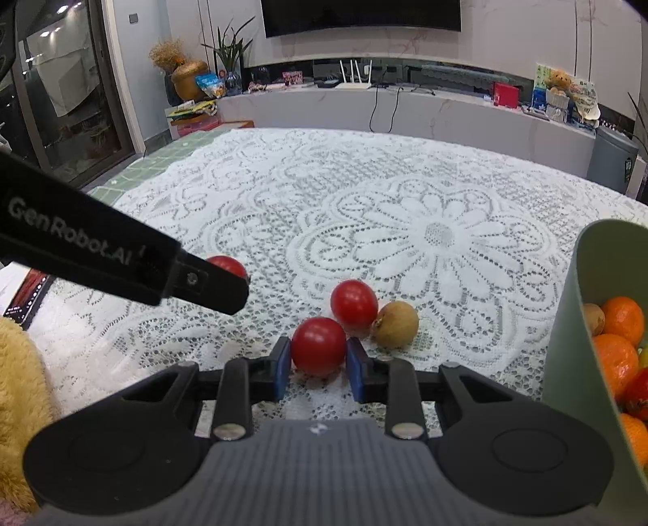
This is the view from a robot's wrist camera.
I want to know how far the green bowl near (567,344) is from the camera. 0.09 m.
What's the difference between how far the point at (357,78) is and how far the brown longan-like fruit near (395,324) is from the camera? 1.39 m.
What is the depth value of the point at (301,104)? 1.63 m.
